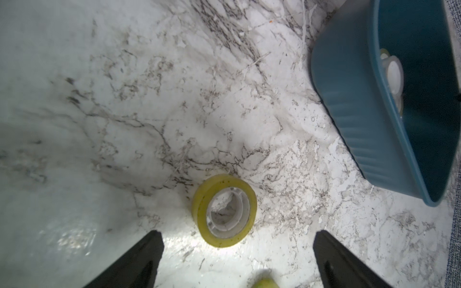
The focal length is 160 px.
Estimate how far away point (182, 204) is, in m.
0.118
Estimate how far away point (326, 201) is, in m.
0.194
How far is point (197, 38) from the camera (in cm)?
11.9
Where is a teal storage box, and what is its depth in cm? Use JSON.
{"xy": [402, 149], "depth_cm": 14.5}
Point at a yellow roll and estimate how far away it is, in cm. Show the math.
Location: (221, 238)
Opposite edges: (196, 223), (255, 194)
Apparent span = sqrt((255 - 196)^2 + (223 - 194)^2) = 66 px
Real span: about 4.7 cm
Depth = focal length * real span / apparent span = 160 * 4.7 / 66 = 11.4 cm
